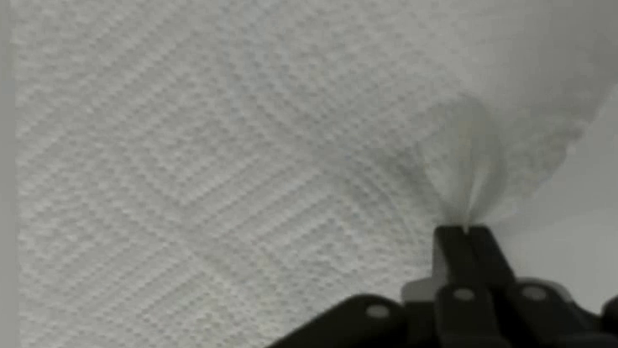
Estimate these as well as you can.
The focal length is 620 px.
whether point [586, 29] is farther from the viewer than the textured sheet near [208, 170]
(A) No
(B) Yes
A
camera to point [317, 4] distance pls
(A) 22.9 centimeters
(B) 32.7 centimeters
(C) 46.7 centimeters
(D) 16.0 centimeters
D
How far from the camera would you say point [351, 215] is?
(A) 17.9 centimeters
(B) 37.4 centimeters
A
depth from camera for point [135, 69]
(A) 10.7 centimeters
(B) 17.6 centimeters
B
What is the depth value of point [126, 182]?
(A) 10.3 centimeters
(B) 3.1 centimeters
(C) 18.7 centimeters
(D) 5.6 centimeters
C
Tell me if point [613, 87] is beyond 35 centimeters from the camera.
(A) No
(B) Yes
A
